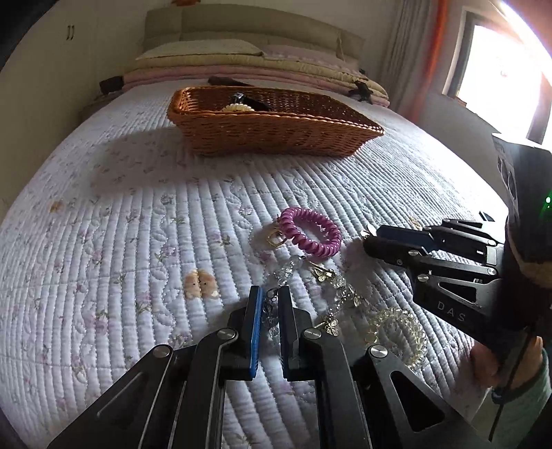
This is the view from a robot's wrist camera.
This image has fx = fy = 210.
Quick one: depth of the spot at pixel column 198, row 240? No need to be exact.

The depth is 15 cm.

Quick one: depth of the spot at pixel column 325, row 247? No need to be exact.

The depth is 15 cm.

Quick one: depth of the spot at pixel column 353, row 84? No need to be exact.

The depth is 106 cm.

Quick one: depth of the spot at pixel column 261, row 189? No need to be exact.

The depth is 20 cm.

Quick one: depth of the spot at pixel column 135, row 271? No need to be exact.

The depth is 12 cm.

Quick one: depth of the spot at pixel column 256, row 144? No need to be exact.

The depth is 23 cm.

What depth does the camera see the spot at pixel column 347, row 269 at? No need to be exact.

About 15 cm from the camera.

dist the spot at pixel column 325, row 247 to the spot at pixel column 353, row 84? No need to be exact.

That's roughly 145 cm.

